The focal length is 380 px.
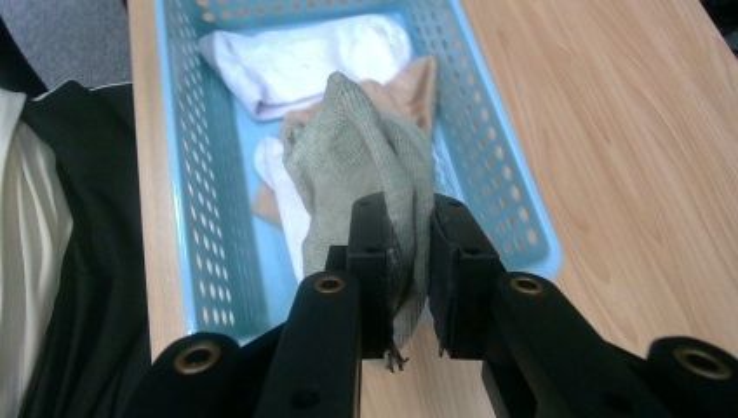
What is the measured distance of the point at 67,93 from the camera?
1.132ft

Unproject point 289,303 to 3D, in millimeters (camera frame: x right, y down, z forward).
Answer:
(-57, 69, 275)

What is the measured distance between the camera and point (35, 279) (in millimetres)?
257

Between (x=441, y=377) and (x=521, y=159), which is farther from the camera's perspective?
(x=441, y=377)

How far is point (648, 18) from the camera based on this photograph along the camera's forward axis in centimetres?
41.1

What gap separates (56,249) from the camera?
27.3 centimetres

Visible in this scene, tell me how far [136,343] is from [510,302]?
314mm

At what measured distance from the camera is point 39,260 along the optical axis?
0.860 feet

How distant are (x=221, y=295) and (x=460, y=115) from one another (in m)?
0.216

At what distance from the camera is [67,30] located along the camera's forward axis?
1.016m

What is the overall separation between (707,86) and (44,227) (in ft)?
2.010

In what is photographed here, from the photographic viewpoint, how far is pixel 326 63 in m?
0.331

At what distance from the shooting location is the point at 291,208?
274 millimetres

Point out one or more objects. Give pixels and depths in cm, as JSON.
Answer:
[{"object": "grey-green sock", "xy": [366, 166], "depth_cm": 12.0}]

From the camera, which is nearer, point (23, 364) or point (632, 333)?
point (23, 364)

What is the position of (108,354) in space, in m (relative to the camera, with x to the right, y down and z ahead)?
(-0.193, 0.109, 0.280)

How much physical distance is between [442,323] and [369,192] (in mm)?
48

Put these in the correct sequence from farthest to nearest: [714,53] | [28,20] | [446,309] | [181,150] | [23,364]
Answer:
[28,20]
[714,53]
[23,364]
[181,150]
[446,309]
